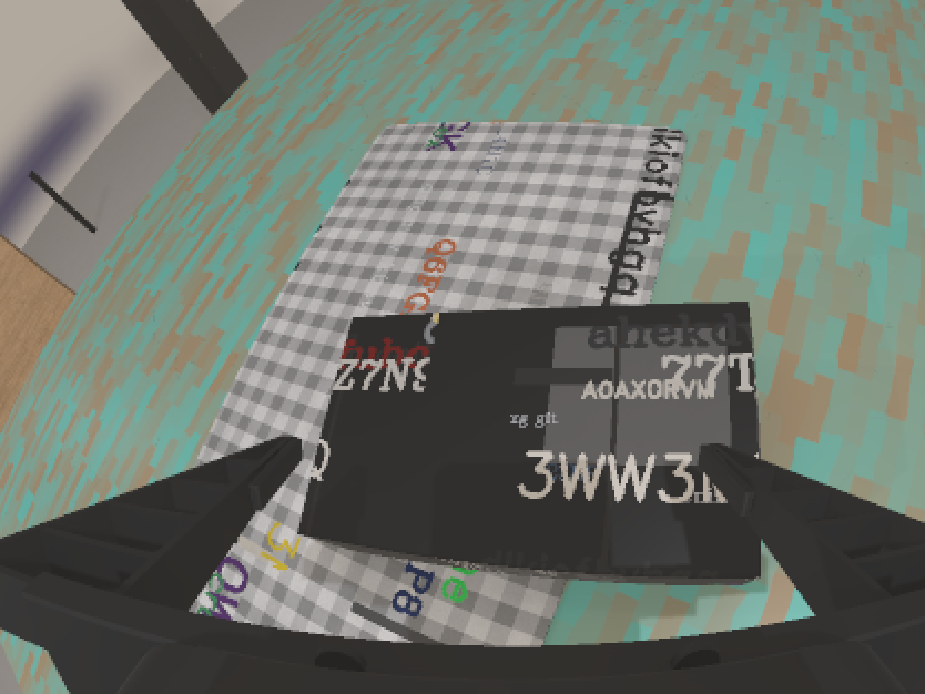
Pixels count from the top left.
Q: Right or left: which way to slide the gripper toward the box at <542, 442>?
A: right
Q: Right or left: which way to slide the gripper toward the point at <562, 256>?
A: right
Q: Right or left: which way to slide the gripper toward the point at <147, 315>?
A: left
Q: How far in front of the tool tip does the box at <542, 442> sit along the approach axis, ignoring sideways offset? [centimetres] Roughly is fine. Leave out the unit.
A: 5
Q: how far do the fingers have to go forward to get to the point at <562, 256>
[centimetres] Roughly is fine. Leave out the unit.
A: 15
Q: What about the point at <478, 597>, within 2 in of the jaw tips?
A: No
